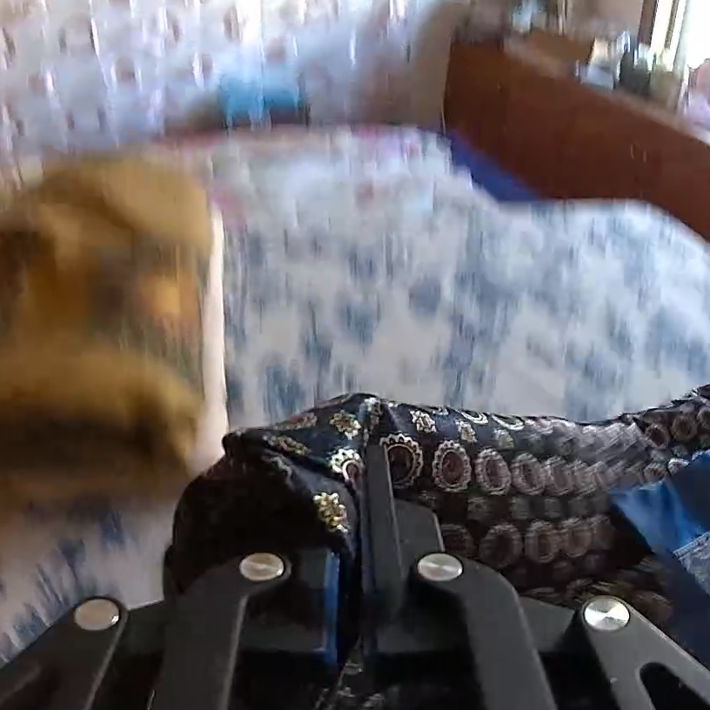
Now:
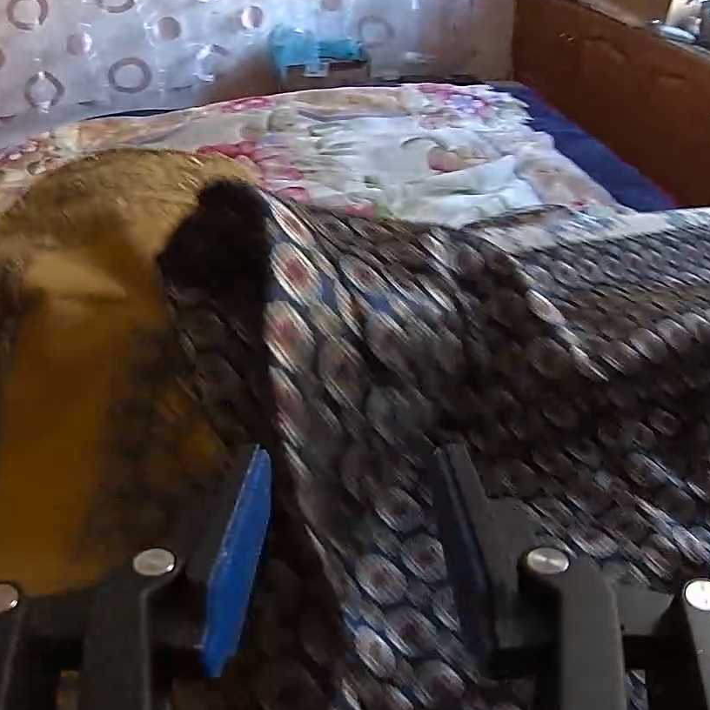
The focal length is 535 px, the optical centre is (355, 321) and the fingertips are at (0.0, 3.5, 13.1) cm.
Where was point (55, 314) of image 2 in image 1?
[61, 248]
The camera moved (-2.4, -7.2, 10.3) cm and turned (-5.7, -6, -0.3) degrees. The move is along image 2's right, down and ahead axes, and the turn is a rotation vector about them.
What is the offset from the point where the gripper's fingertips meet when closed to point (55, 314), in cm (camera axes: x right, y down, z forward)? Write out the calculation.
Same point in image 1: (61, 248)
Lens distortion: too large to triangulate
Estimated depth ≈ 19.5 cm
Right of the camera ≈ -12.3 cm
Down from the camera ≈ -0.3 cm
Offset = (right, down, depth) - fingertips = (-12.3, -0.3, 19.5) - (0.0, 3.5, 13.1) = (-12.3, -3.8, 6.4) cm
Would the fingertips close on that exact spot? no
